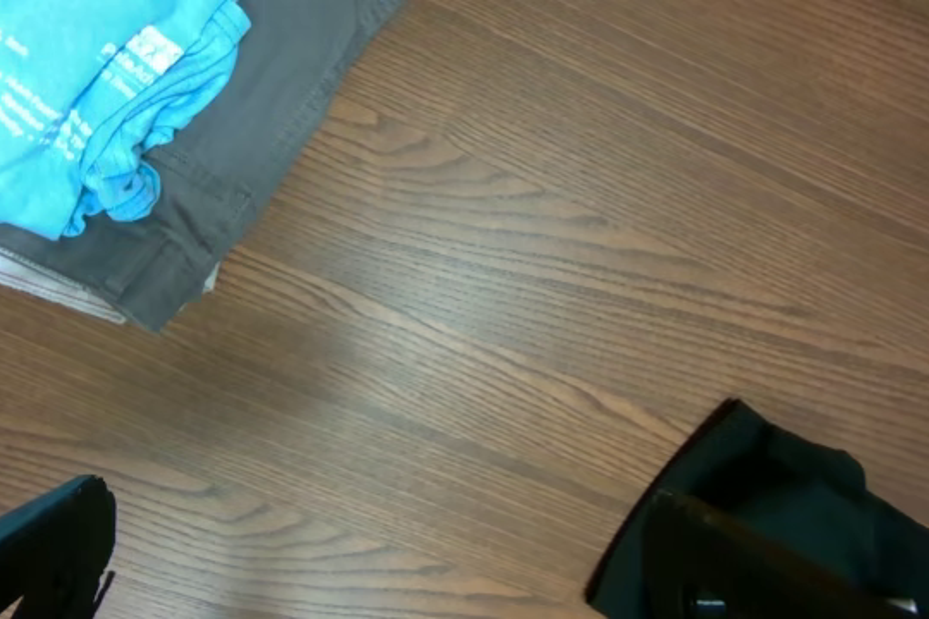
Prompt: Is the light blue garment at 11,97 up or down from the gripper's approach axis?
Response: Up

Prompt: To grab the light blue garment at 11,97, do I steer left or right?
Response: Left

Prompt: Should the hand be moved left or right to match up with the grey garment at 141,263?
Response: Left

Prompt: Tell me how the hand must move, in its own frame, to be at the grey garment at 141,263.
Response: Left: 13.0 centimeters / down: 3.8 centimeters / forward: 21.1 centimeters

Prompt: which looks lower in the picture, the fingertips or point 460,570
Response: Point 460,570

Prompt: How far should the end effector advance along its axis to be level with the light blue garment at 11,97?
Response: 22.4 centimeters

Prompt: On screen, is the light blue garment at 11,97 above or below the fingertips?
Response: Above

